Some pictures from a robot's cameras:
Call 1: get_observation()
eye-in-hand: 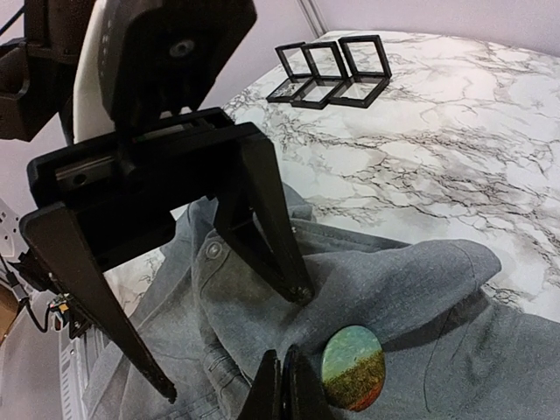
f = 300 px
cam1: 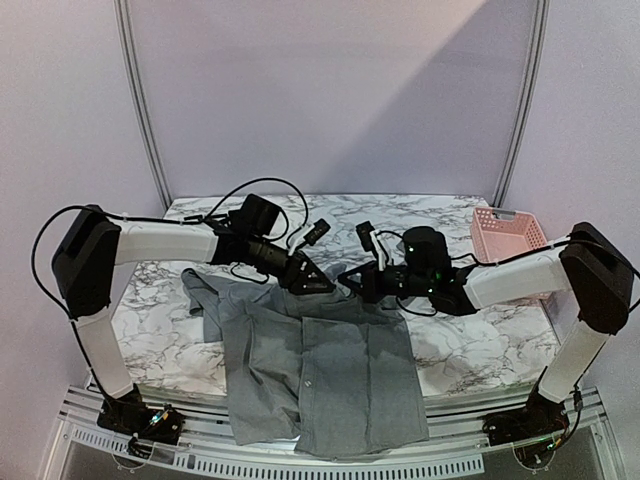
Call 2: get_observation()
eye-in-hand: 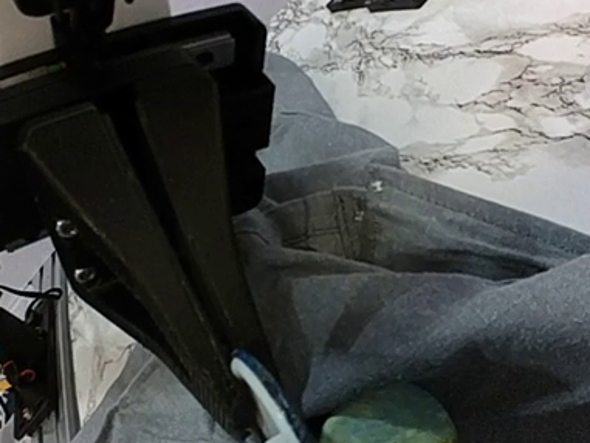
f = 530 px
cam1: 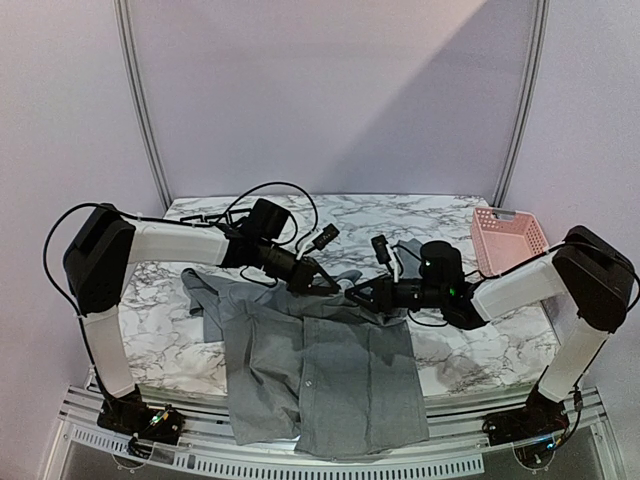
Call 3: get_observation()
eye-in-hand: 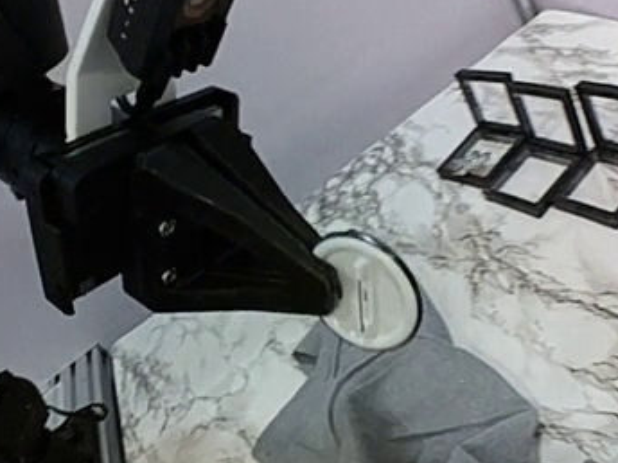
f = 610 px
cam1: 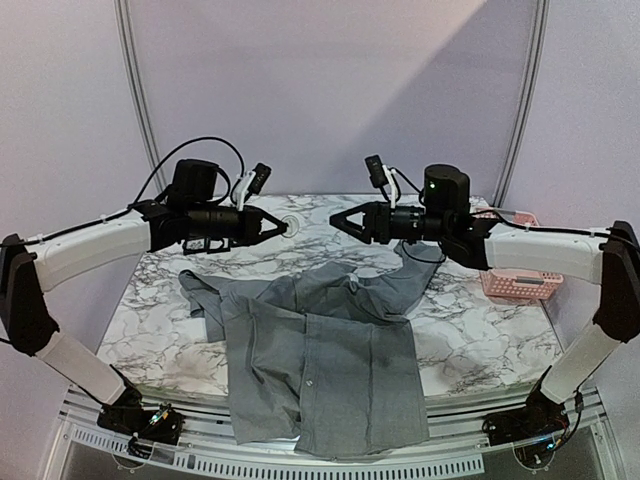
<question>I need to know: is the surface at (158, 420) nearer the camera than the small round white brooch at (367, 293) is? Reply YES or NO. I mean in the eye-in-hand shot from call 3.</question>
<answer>NO.</answer>
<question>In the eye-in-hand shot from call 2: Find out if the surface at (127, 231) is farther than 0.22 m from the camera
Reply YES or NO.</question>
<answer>NO.</answer>
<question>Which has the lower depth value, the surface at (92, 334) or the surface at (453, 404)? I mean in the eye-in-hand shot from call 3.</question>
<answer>From the camera's viewpoint, the closer of the surface at (92, 334) and the surface at (453, 404) is the surface at (453, 404).</answer>
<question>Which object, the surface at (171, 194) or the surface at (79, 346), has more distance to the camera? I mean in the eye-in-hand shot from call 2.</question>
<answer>Looking at the surface at (171, 194) and the surface at (79, 346), the one further back is the surface at (79, 346).</answer>
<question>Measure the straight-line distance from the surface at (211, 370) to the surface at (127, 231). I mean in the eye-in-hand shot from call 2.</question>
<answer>Measured point to point, the surface at (211, 370) and the surface at (127, 231) are 0.033 m apart.</answer>
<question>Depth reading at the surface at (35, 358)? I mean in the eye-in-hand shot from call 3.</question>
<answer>The range from the camera to the surface at (35, 358) is 0.733 m.</answer>
